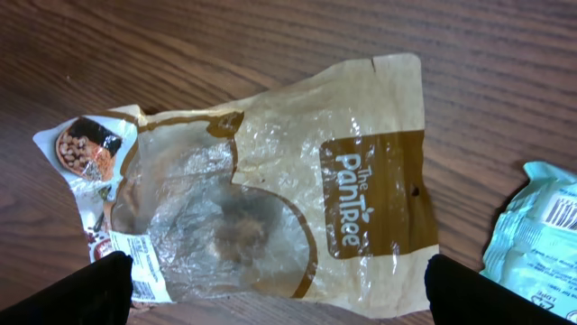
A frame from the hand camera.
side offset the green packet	right 126 millimetres
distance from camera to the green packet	150 millimetres
